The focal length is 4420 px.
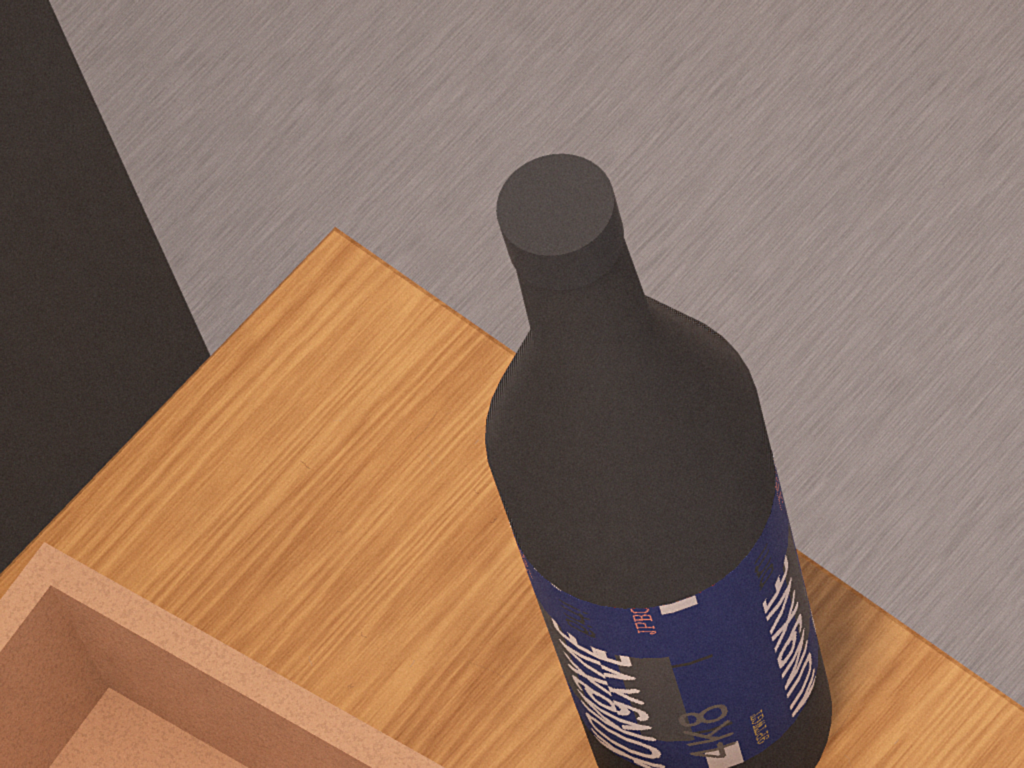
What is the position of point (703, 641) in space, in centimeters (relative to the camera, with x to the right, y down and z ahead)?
(5.4, 7.2, 124.1)

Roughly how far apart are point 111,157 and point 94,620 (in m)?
0.33

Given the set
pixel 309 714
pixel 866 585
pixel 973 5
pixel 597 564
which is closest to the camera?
pixel 597 564

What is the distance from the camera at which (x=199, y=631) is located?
4.343ft

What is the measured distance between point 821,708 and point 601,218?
28.2 centimetres

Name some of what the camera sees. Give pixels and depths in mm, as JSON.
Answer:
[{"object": "bottle", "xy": [647, 502], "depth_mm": 1178}]

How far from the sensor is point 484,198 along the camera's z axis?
8.546 ft

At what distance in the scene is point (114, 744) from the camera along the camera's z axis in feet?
4.57

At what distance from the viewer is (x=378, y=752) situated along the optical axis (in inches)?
50.93

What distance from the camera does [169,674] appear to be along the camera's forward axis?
4.406ft

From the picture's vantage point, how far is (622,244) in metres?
1.12

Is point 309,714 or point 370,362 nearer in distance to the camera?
point 309,714

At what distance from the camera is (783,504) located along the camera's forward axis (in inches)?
49.11

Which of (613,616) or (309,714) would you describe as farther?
(309,714)

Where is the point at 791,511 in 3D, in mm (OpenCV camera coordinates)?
(156, 71, 2468)

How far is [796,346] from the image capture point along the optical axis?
8.267ft

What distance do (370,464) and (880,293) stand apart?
1.13 metres

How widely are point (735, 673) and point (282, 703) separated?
139mm
